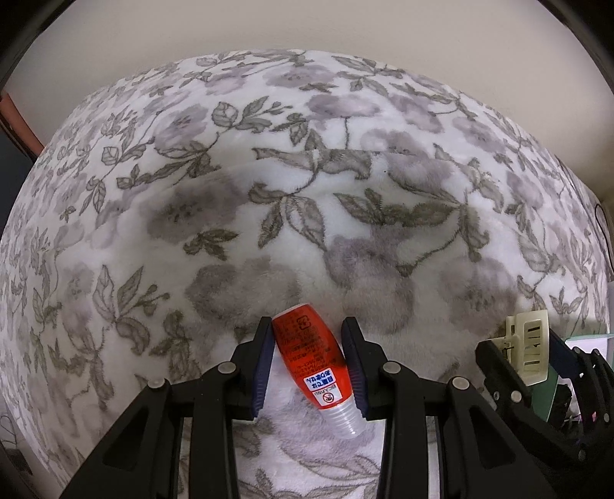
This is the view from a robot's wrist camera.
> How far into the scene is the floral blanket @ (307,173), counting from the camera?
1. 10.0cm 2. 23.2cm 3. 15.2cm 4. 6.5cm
3
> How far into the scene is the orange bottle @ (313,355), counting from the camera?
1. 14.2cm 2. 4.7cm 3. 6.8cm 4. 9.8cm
4
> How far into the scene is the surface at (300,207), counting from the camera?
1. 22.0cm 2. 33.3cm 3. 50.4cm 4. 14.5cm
4
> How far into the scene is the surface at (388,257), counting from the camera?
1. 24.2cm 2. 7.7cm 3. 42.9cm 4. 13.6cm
4
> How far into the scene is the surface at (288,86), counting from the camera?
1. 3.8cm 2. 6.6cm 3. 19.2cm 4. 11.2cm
3
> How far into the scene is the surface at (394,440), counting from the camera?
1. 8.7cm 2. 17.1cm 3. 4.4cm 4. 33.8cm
3
